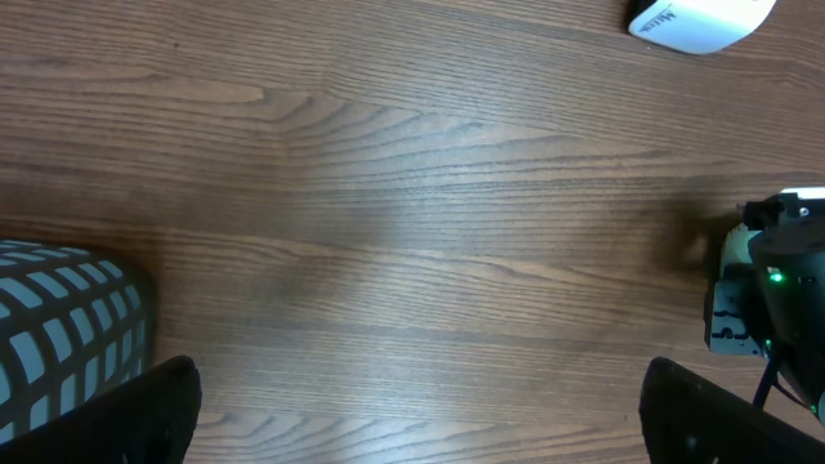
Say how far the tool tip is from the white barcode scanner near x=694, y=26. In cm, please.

Distance is 39.4 centimeters.

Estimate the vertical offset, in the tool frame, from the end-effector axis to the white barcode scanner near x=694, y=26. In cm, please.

It's 7.5 centimeters up.

